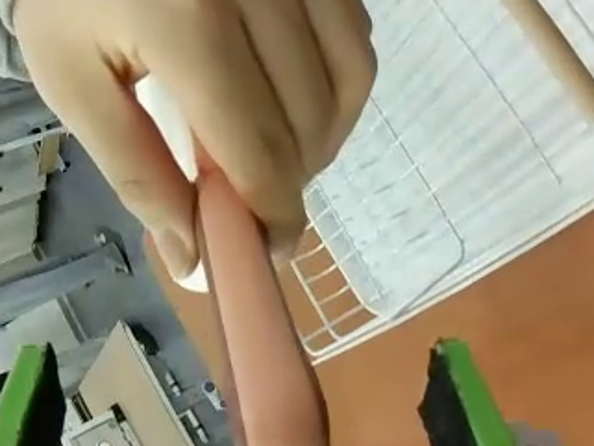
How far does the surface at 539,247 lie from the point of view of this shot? roughly 51.7 centimeters
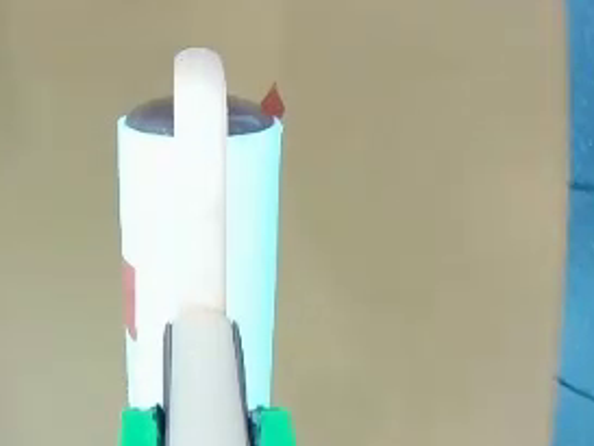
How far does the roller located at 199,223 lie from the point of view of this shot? roughly 17.5 centimeters
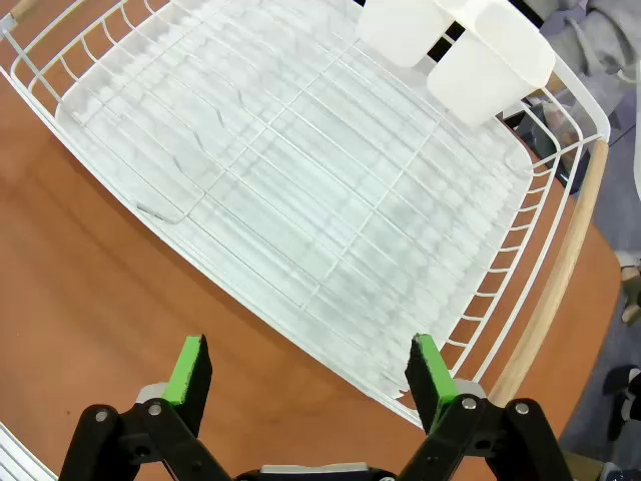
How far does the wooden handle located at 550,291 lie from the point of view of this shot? roughly 19.2 centimeters
